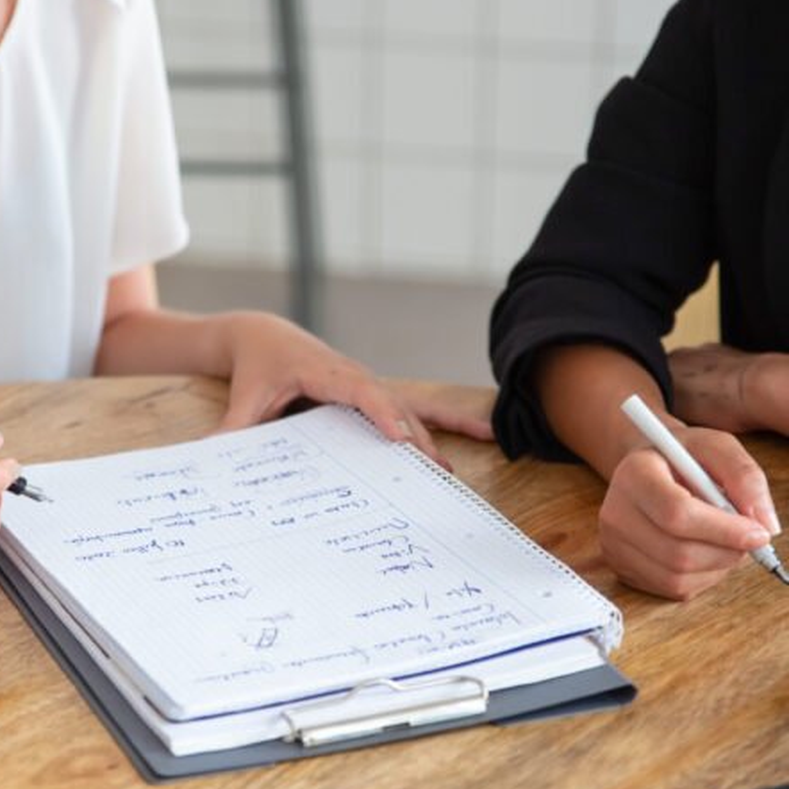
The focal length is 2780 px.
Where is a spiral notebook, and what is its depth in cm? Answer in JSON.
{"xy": [295, 589], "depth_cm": 137.9}
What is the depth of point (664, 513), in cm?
138.3
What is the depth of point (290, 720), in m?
1.27
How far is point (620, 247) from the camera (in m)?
1.71
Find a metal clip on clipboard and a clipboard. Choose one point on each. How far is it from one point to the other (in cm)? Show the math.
Metal clip on clipboard: pixel (390, 716), depth ≈ 127.5 cm
Clipboard: pixel (304, 716), depth ≈ 126.8 cm
Difference in the image plane ≈ 3.9 cm
Depth difference = 127.5 - 126.8 = 0.7 cm
Total distance = √(difference in the image plane² + depth difference²) = √(3.9² + 0.7²) = 4.0 cm
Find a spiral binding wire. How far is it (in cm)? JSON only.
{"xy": [514, 532], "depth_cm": 144.8}
